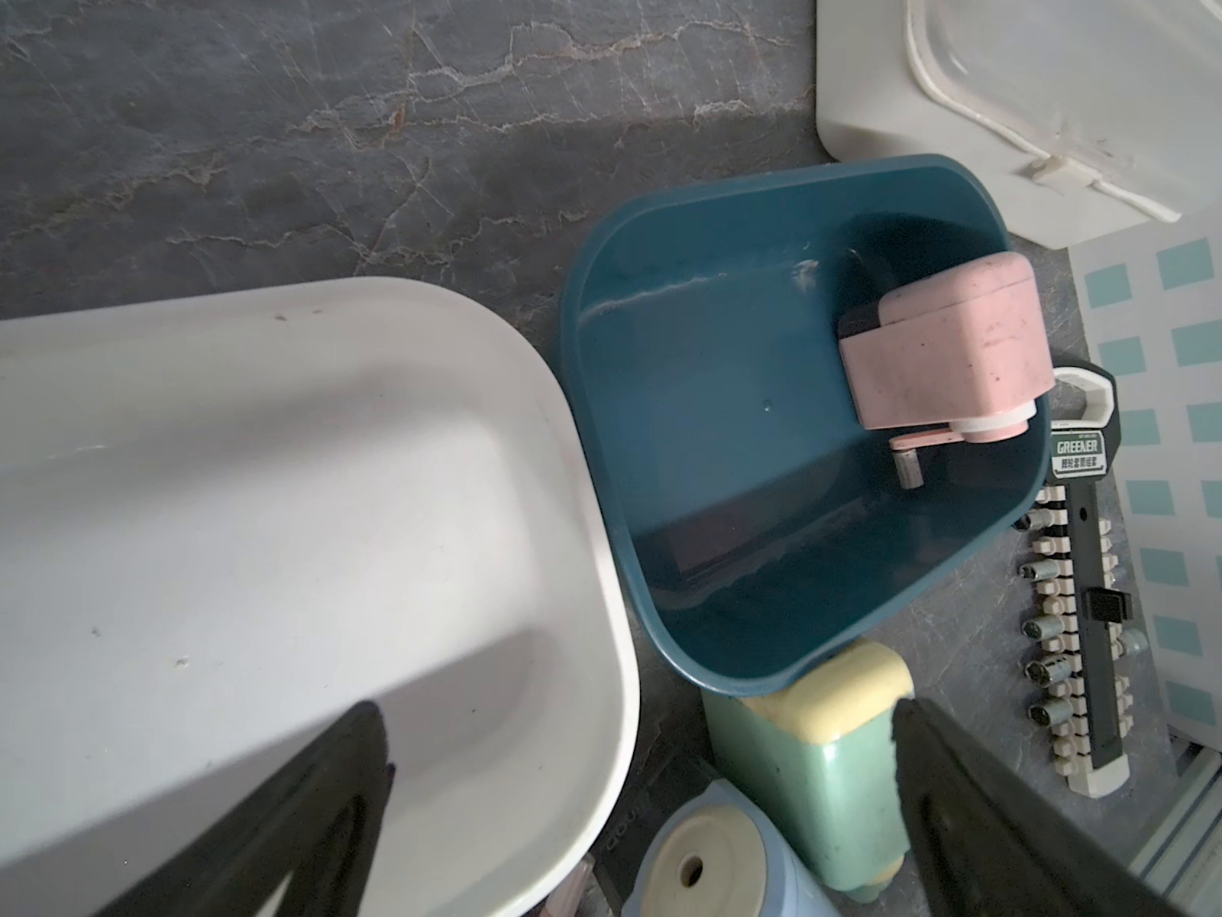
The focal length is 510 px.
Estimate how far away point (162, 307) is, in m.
0.11
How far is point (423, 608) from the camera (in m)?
0.19
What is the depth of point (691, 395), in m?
0.24
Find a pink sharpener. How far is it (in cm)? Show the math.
Position in the image: (955, 367)
Endpoints: (921, 280), (982, 441)
Size in pixels = √((982 − 921)² + (441 − 280)²) = 172 px
True size ≈ 7.7 cm
Depth = focal length × true size / size in pixels = 510 × 7.7 / 172 = 22.8 cm
